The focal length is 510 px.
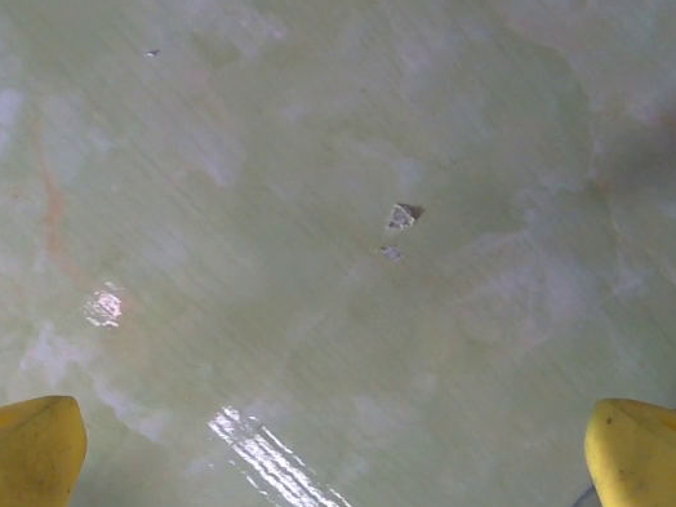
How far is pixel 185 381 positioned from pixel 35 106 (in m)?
0.08

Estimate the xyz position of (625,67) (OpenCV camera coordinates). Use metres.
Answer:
(0.073, -0.048, 0.128)

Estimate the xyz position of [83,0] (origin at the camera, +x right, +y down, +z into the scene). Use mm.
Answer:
(-62, -61, 118)

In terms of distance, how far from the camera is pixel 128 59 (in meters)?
0.12

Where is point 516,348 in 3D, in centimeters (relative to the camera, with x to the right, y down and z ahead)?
(4.7, 2.5, 13.5)

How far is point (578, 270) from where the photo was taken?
13.4cm

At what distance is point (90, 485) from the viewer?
0.435ft

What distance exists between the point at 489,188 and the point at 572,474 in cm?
8.1

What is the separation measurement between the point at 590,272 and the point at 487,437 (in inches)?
2.04

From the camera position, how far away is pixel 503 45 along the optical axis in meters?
0.13

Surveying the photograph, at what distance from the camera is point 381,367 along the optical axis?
134mm

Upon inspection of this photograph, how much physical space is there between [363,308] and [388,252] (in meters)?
0.02

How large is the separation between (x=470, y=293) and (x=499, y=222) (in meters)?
0.02

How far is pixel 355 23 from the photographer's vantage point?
12.3 centimetres

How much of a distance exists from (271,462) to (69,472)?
0.06 meters

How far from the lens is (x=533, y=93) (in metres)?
0.13

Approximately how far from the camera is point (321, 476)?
0.447 ft

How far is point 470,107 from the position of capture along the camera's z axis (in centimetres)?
12.7
